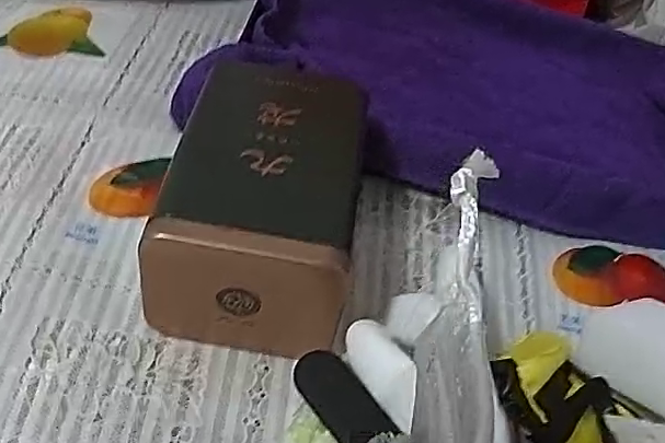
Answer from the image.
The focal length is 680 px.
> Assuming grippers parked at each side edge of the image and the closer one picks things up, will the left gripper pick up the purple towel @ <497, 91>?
no
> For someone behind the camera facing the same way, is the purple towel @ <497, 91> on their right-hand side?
yes
